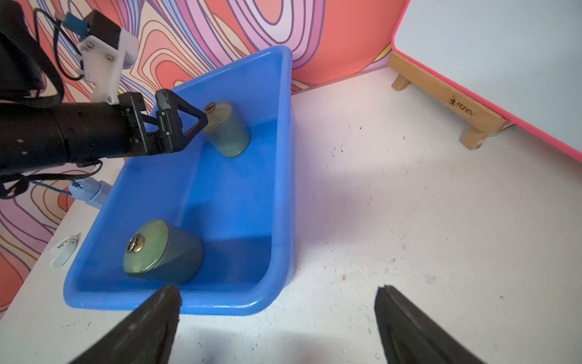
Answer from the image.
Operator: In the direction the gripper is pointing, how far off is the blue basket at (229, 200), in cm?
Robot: About 28.2 cm
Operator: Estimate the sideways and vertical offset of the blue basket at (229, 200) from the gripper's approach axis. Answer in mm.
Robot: Left: 106 mm, down: 122 mm
